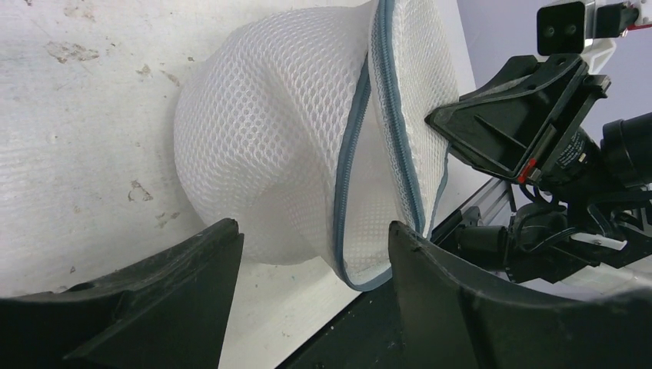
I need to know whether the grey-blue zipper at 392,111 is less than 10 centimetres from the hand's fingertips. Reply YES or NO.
YES
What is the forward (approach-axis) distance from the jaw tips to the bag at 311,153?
~1.0 inches
